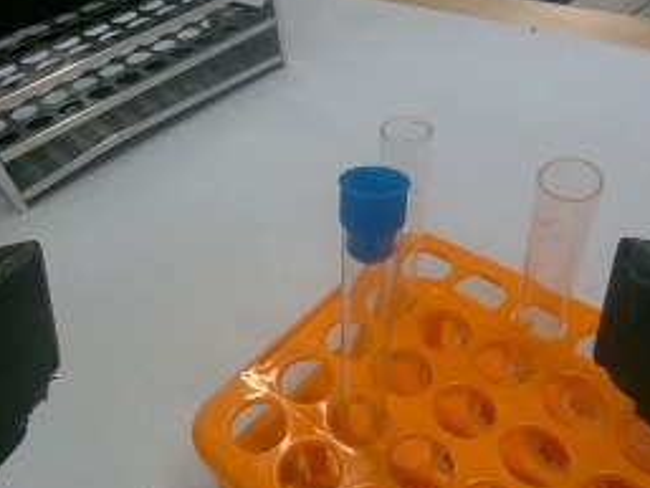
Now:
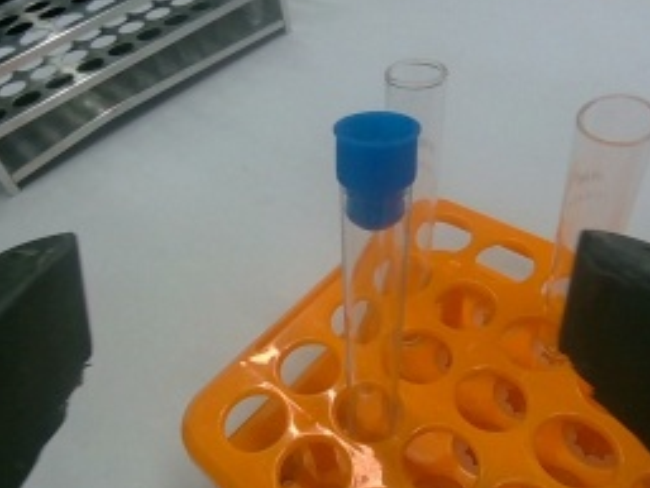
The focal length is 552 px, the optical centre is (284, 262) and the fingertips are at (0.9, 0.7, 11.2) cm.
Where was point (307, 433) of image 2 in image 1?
[303, 438]
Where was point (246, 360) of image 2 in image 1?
[250, 372]
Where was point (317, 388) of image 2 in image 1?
[312, 398]
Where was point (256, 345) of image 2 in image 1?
[259, 359]
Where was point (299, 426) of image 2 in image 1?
[297, 431]
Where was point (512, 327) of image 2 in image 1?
[485, 348]
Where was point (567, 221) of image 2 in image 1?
[531, 258]
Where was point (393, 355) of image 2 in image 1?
[381, 371]
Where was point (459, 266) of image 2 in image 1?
[440, 293]
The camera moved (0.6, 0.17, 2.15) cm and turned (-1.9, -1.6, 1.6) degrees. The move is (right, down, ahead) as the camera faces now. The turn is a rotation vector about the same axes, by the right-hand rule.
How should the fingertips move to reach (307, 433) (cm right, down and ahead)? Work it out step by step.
Same point in image 1: (303, 438)
Lens distortion: small
Without the rotation = (303, 438) rotated by (1.9, 1.6, -1.6) degrees = (323, 417)
Parallax in x = 323 - 307 = 16 px
Pixels from centre = 323 - 284 = 39 px
Depth = (focal length * move right - pixels from centre * move ahead) / parallax = (552 * 0.6 - 39 * 2.15) / 16 = (331.2 - 83.85) / 16 = 247.35 / 16 = 15.5 cm
Right of the camera = (x - centre x) * depth / focal length = (307 - 284) * 15.5 / 552 = 0.6 cm
Down from the camera = (y - centre y) * depth / focal length = (433 - 262) * 15.5 / 552 = 4.8 cm
From the fingertips = (right, down, depth) - fingertips = (0.6, 4.8, 15.5) - (0.9, 0.7, 11.2) = (-0.3, 4.1, 4.3) cm
Between the fingers? no
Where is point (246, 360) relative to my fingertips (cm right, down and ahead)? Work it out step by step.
Same point in image 1: (250, 372)
Lens distortion: small
Without the rotation = (250, 372) rotated by (1.9, 1.6, -1.6) degrees = (268, 354)
Parallax in x = 268 - 246 = 22 px
Pixels from centre = 268 - 284 = -16 px
Depth = (focal length * move right - pixels from centre * move ahead) / parallax = (552 * 0.6 - (-16) * 2.15) / 22 = (331.2 - (-34.4)) / 22 = 365.6 / 22 = 16.6 cm
Right of the camera = (x - centre x) * depth / focal length = (246 - 284) * 16.6 / 552 = -1.1 cm
Down from the camera = (y - centre y) * depth / focal length = (360 - 262) * 16.6 / 552 = 2.9 cm
From the fingertips = (right, down, depth) - fingertips = (-1.1, 2.9, 16.6) - (0.9, 0.7, 11.2) = (-2.0, 2.2, 5.4) cm
Between the fingers? no
